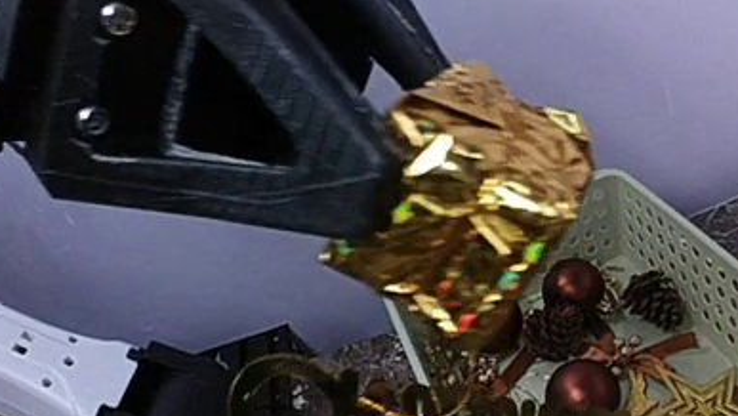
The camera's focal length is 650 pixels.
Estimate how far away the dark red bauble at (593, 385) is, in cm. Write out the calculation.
Real size ≈ 4.4 cm
Edge pixels: (548, 385), (618, 385)
Apparent size = 618 − 548 = 70 px
Distance = focal length × real size / apparent size = 650 × 4.4 / 70 = 40.9 cm
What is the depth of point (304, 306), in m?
0.581
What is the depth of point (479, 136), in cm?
9.9
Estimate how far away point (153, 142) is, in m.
0.123
